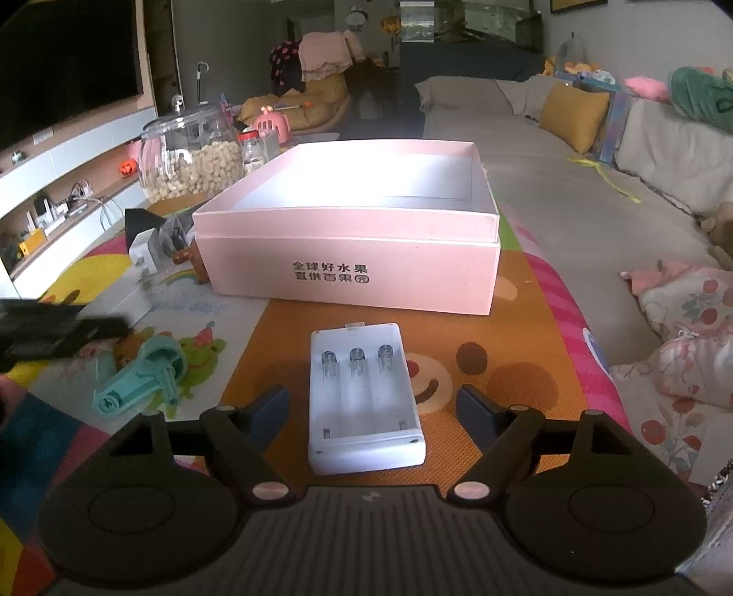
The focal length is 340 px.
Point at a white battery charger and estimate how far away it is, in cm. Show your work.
Position in the image: (364, 399)
Edges: (308, 403), (413, 391)
Size in the image = √((413 - 308)² + (403 - 391)²) = 106 px
True size ≈ 4.2 cm
Depth = focal length · true size / size in the image = 340 · 4.2 / 106 = 13.5 cm
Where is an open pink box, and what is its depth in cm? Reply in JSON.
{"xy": [348, 271], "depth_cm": 20.6}
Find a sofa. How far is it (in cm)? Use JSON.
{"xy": [573, 193], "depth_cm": 58.6}
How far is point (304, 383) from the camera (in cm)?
17.6
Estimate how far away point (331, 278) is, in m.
0.212
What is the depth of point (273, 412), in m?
0.112
